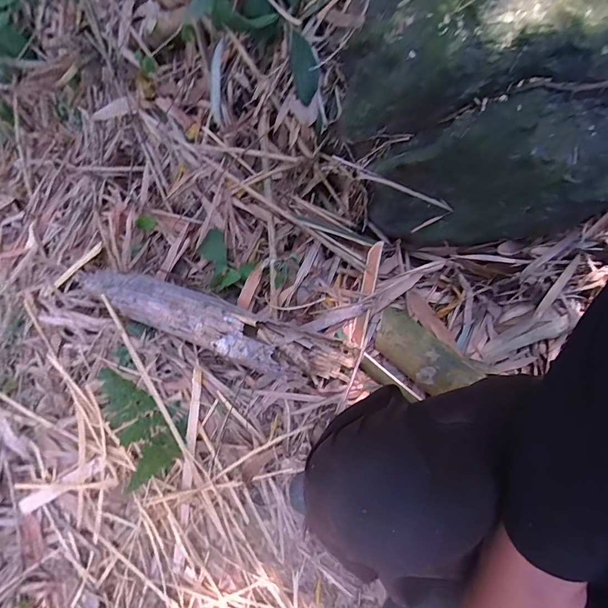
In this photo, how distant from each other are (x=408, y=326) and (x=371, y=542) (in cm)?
47.6

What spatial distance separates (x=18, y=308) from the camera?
42.16 inches

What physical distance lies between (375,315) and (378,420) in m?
0.422

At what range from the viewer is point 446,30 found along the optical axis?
1.575 ft

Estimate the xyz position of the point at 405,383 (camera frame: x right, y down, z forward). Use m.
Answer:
(0.188, 0.147, 0.699)

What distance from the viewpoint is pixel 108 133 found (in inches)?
45.09

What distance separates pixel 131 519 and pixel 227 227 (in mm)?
646

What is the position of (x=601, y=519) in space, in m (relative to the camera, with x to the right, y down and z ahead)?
(0.226, 0.164, 0.285)

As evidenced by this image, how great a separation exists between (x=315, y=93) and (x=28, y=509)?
1010 millimetres

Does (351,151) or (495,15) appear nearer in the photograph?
(495,15)

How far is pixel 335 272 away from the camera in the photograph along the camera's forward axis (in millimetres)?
743

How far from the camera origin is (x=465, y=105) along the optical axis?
50.4cm

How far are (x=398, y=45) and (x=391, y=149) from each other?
0.453 feet

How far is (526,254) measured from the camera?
1.985 feet

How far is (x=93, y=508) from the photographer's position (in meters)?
0.788

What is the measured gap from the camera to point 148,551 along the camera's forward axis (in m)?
0.745

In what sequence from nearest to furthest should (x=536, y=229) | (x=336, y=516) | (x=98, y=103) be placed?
(x=336, y=516) → (x=536, y=229) → (x=98, y=103)

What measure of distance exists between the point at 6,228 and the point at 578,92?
1704mm

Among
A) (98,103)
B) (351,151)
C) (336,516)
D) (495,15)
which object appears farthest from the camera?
(98,103)

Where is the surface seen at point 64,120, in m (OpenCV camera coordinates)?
(-0.835, -0.641, 1.308)

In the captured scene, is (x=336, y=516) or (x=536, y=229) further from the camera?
(x=536, y=229)

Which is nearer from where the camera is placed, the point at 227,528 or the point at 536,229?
the point at 536,229

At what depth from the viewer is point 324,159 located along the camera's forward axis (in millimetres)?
701
